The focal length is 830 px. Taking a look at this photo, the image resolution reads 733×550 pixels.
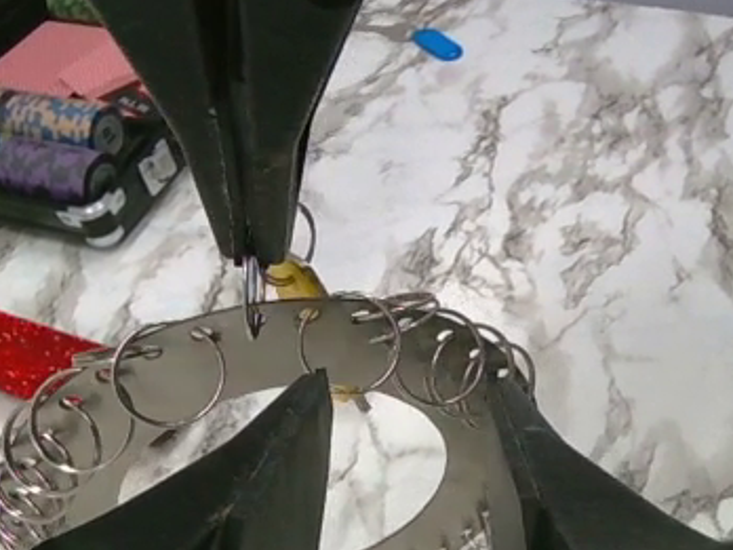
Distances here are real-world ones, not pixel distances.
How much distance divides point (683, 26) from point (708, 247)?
0.245 metres

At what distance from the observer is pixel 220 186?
14.3 cm

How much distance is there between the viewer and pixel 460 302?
0.456 metres

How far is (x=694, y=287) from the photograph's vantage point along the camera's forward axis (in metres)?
0.443

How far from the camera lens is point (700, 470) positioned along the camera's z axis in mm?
367

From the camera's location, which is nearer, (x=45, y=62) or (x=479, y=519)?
(x=479, y=519)

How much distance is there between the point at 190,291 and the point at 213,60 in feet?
1.245

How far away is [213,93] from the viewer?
0.123m

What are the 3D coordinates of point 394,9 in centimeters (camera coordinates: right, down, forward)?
(2.4, -21.9, 68.6)

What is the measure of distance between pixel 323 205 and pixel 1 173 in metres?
0.195

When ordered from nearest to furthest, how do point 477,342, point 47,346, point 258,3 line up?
point 258,3 < point 477,342 < point 47,346

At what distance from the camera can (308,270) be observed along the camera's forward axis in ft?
0.586

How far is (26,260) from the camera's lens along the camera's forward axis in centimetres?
52.1

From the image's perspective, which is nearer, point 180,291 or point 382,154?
point 180,291

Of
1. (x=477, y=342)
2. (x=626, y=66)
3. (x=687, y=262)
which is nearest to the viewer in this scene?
(x=477, y=342)

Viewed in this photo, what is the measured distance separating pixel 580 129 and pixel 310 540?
18.71 inches

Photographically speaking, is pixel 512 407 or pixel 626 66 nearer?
pixel 512 407

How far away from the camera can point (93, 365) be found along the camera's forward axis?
0.172 m

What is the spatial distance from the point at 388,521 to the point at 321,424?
0.256 meters

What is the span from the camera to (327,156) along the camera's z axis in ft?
1.830

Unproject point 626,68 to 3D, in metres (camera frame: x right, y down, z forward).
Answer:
(0.191, -0.152, 0.595)

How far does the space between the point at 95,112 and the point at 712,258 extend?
390mm

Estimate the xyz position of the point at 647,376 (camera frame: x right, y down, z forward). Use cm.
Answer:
(14.3, 5.1, 40.7)
